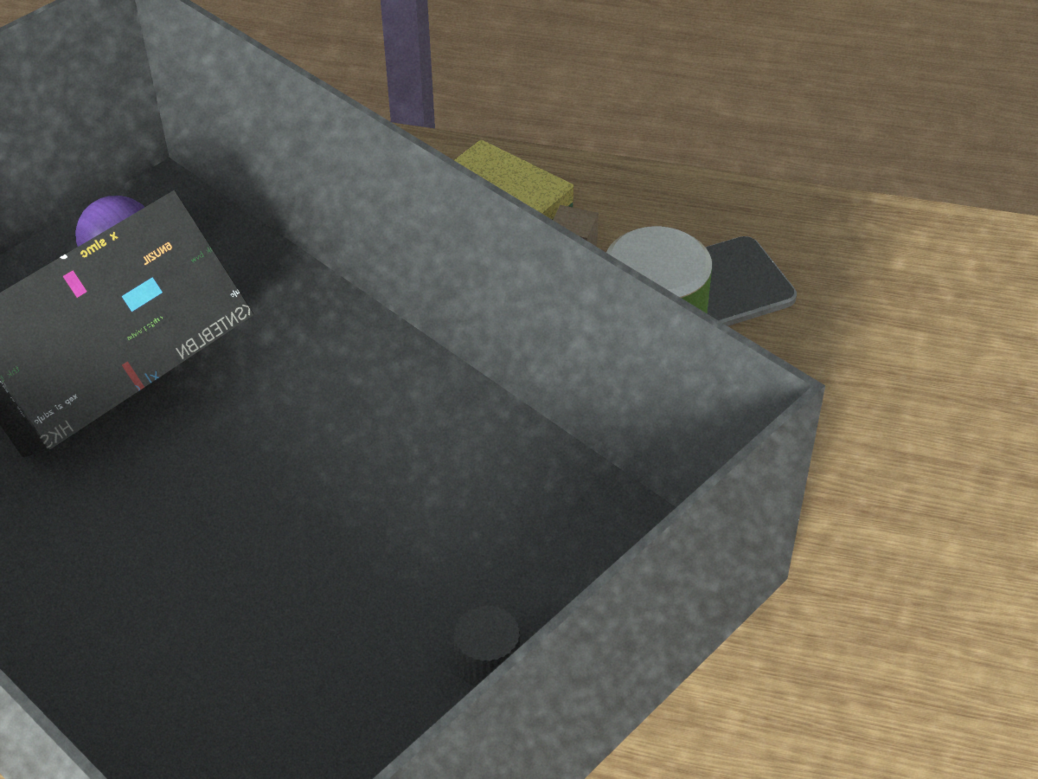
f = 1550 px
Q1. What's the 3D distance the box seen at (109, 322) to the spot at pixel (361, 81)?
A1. 191.6cm.

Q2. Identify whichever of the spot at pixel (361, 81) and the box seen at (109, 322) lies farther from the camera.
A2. The spot at pixel (361, 81).

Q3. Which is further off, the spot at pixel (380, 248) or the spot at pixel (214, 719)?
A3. The spot at pixel (380, 248).

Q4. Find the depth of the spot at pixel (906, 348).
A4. 106.9cm.

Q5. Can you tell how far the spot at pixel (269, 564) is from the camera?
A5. 94.4cm.

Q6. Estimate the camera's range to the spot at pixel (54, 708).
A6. 87.6cm.

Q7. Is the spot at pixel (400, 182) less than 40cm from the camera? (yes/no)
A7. No.

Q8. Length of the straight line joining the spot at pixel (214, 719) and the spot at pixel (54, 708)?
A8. 9.1cm.

